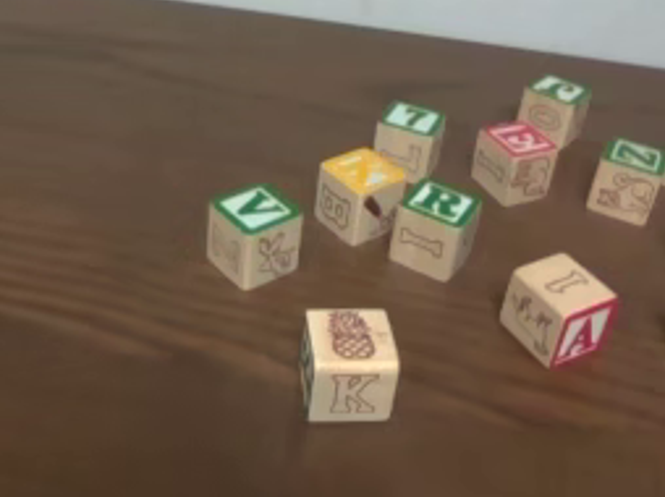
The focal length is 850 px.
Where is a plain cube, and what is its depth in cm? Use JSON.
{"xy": [346, 362], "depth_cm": 29.5}
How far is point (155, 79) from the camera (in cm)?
52.8
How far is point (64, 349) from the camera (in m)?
0.331
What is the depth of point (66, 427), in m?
0.300
